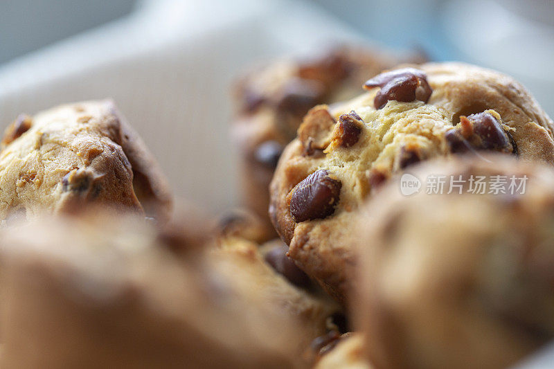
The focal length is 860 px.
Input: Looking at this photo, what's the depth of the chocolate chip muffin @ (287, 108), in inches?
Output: 9.2 inches
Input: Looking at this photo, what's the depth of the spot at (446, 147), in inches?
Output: 5.2 inches
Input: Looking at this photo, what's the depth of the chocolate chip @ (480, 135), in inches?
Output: 5.2 inches
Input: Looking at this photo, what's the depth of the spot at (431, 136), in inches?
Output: 5.4 inches
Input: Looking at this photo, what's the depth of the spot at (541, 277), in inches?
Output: 4.2 inches
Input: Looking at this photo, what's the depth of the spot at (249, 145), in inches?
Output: 9.3 inches
